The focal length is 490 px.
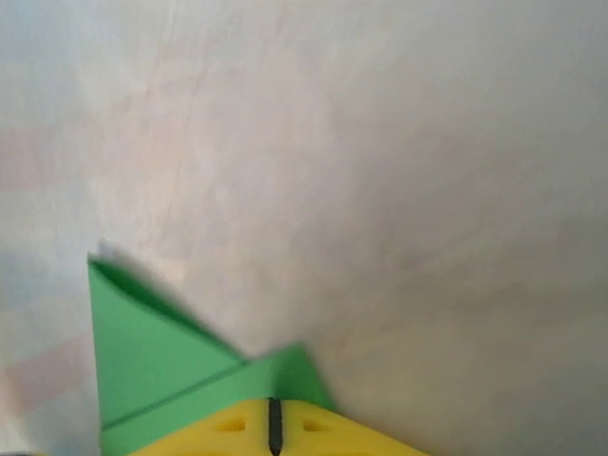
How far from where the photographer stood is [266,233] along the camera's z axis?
8.6 cm

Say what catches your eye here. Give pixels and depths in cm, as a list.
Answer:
- paper [157, 359]: 11.7 cm

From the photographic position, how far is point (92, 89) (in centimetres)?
10.9

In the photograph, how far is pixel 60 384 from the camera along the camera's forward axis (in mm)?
170

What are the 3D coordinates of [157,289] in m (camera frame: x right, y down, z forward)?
(-0.034, 0.014, 0.112)

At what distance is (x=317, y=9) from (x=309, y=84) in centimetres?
1.0

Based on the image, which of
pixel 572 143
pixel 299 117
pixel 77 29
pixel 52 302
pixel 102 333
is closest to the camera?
pixel 572 143

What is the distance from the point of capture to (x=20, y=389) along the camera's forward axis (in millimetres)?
203

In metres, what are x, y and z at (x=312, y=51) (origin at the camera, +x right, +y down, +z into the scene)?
(0.001, -0.025, 0.071)

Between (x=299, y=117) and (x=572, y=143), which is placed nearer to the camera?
(x=572, y=143)

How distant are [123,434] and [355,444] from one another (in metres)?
0.10

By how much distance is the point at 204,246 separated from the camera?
9.7 centimetres

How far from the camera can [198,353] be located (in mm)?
105

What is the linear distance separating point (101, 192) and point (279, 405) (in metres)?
0.07

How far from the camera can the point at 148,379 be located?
0.404 feet

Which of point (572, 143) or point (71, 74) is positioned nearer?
point (572, 143)

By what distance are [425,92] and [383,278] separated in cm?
2.7

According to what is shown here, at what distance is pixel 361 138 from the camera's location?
70mm
